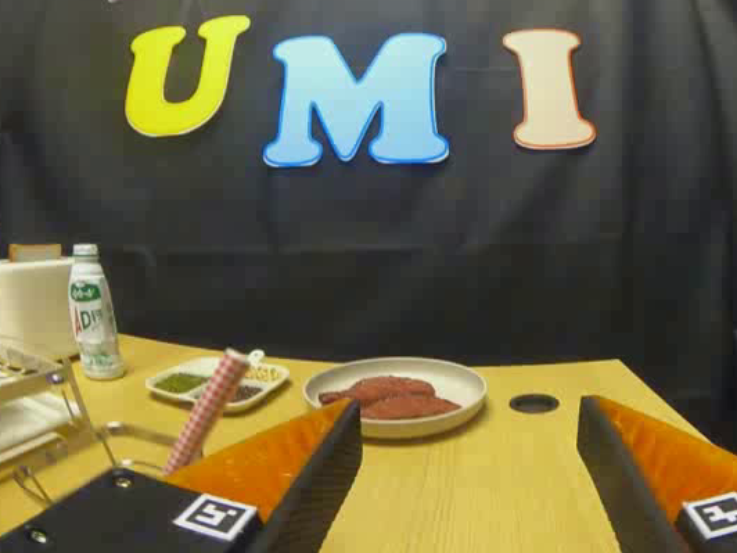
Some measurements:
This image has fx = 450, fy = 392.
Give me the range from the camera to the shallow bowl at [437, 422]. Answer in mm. It's 395 mm away.
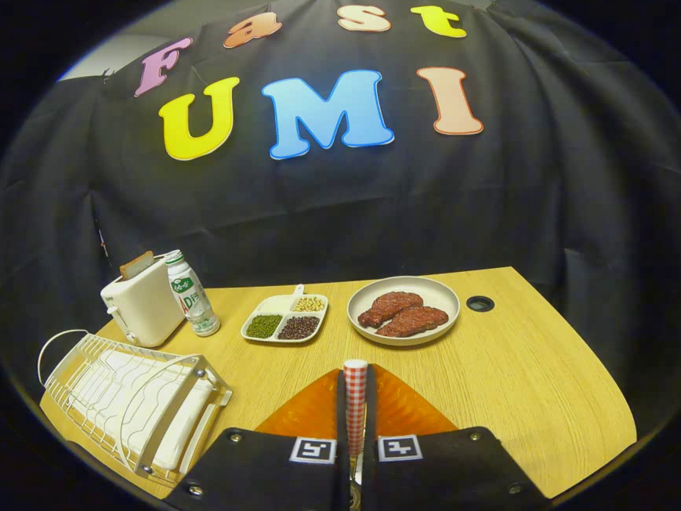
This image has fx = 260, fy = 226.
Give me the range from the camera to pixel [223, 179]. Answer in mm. It's 676 mm away.
